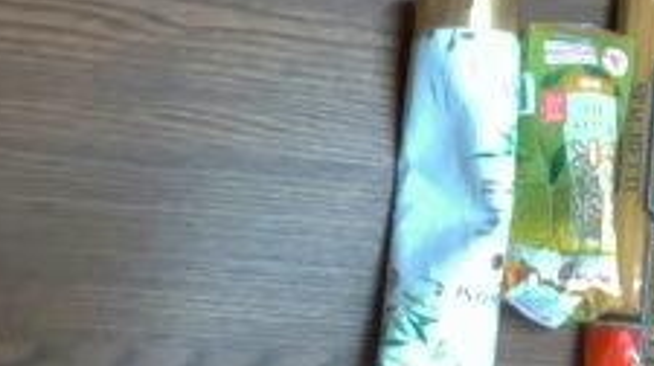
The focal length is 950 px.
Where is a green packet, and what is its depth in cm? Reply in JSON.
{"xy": [562, 289], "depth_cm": 42.8}
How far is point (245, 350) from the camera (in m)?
0.437
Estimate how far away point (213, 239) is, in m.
0.438
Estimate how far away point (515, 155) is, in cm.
42.8
